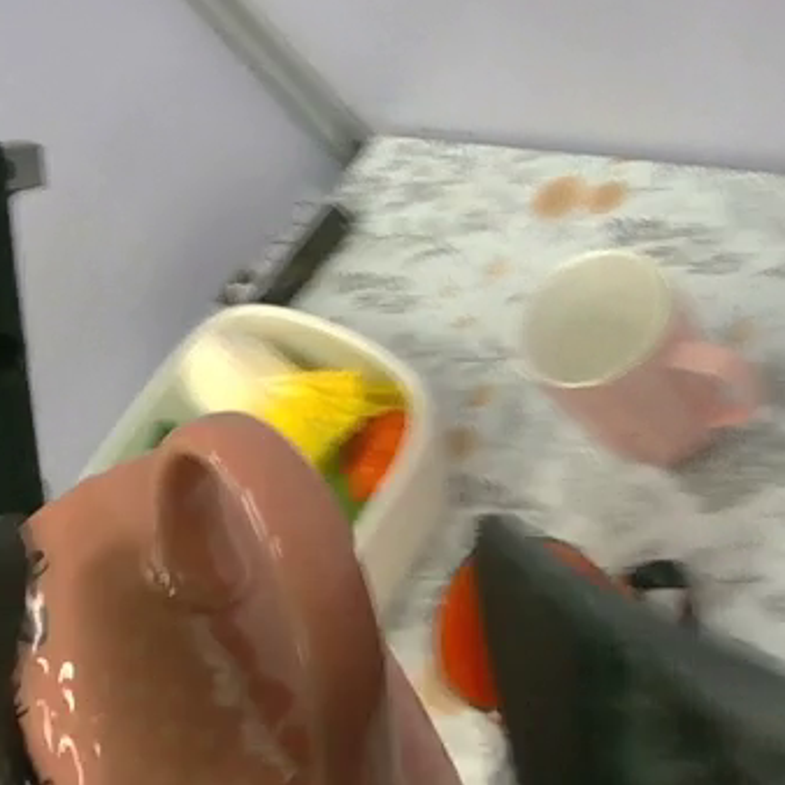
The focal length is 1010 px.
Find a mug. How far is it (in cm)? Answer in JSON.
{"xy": [598, 323], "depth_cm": 52.6}
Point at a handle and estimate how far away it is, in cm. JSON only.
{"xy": [700, 358], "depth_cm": 46.1}
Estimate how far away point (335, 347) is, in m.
0.68
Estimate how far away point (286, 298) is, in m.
0.85
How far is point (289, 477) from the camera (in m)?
0.14
